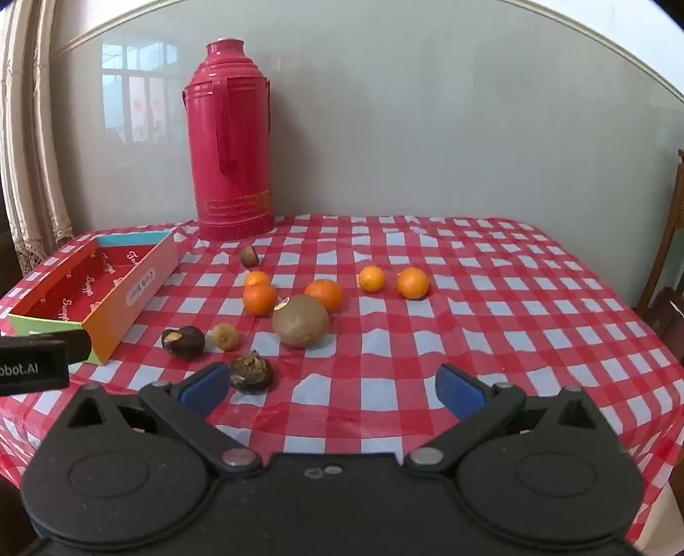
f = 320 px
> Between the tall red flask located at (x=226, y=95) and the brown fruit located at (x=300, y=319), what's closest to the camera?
The brown fruit
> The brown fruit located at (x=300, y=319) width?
5.3 cm
